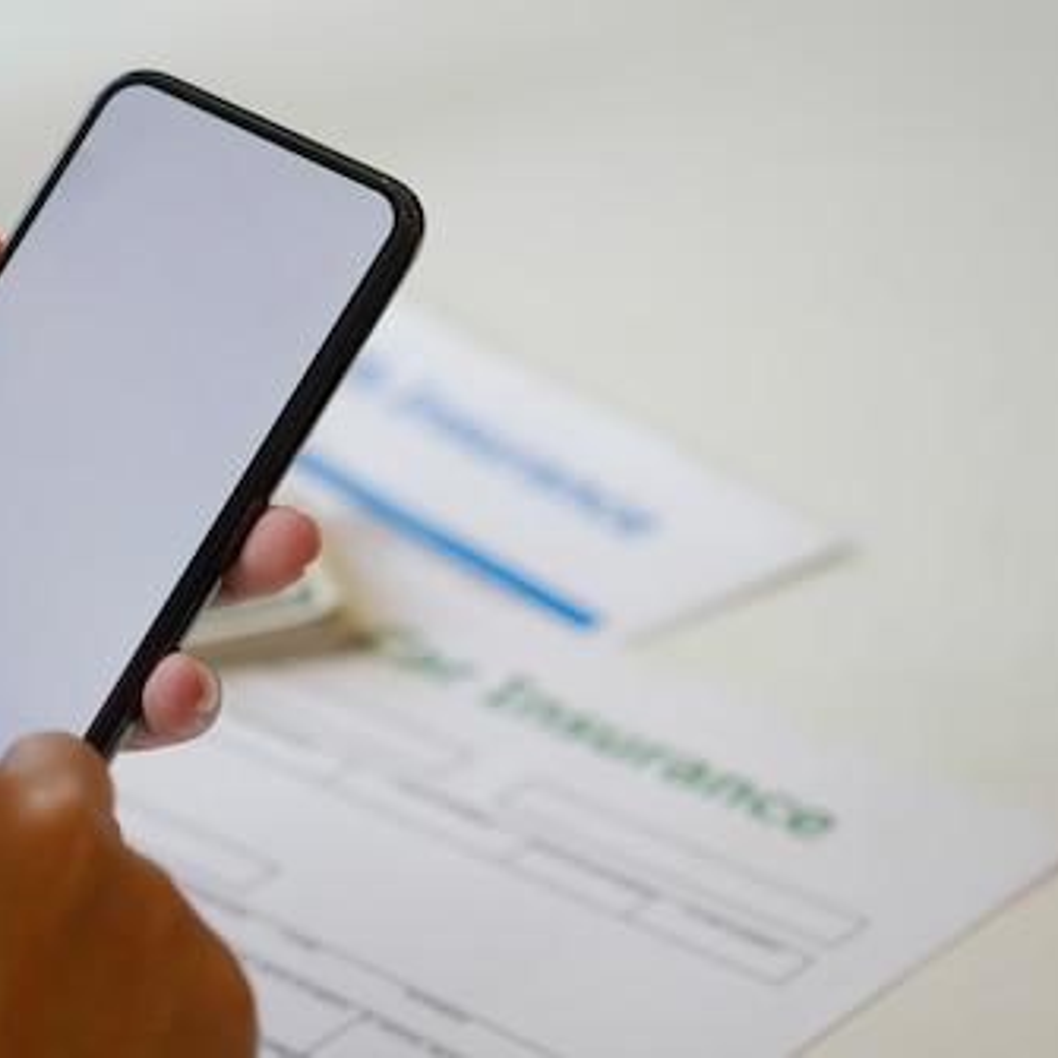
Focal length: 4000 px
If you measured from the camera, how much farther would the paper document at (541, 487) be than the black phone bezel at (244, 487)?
19.8 cm
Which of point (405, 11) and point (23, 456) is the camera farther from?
point (405, 11)
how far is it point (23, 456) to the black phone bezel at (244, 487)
5.6 cm
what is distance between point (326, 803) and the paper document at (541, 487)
15.1 cm
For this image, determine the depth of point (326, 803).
97.5 cm
